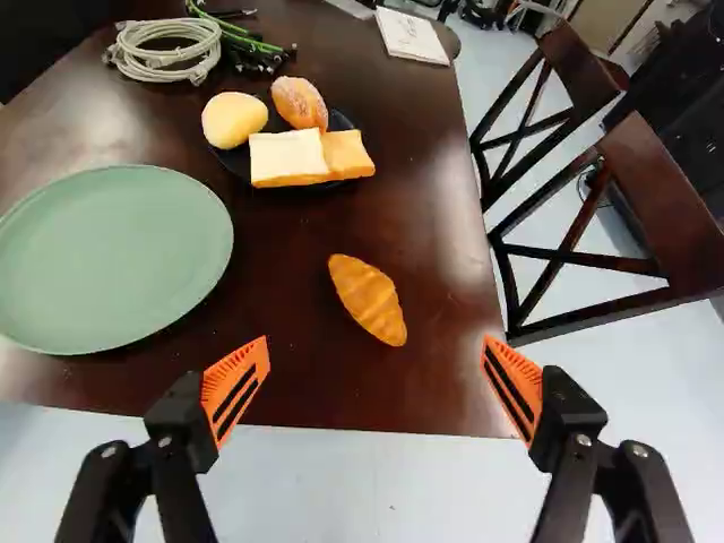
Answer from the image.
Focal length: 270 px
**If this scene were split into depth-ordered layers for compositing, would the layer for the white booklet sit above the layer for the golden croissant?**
no

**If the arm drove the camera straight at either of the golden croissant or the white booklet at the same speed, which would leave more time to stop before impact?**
the white booklet

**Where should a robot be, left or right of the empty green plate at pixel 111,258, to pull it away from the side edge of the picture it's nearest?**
right

